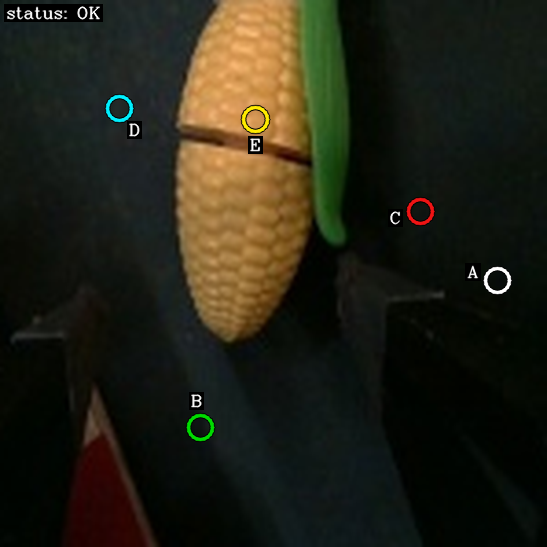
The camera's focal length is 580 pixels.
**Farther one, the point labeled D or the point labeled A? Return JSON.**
{"estimate": "point labeled D"}

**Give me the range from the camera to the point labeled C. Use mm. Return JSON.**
{"estimate_mm": 166}

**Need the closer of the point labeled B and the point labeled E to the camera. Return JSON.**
{"estimate": "point labeled E"}

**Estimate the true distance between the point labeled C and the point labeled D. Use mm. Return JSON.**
{"estimate_mm": 101}

